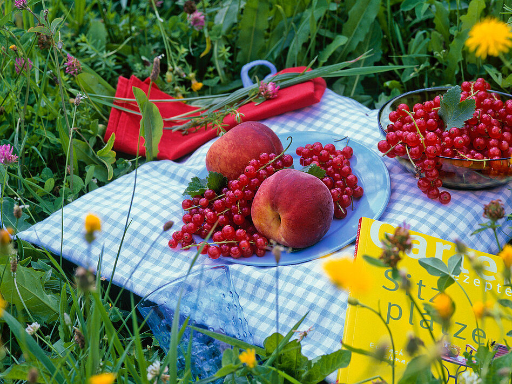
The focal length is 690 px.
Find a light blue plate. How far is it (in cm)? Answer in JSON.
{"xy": [362, 206], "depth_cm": 83.3}
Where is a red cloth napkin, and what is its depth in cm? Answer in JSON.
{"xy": [201, 136], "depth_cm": 98.9}
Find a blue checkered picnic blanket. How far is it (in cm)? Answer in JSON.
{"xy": [251, 281], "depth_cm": 77.3}
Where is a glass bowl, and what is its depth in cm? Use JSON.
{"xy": [459, 165], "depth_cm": 80.0}
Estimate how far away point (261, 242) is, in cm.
78.9
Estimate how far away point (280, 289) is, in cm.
76.3
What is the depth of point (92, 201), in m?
0.868
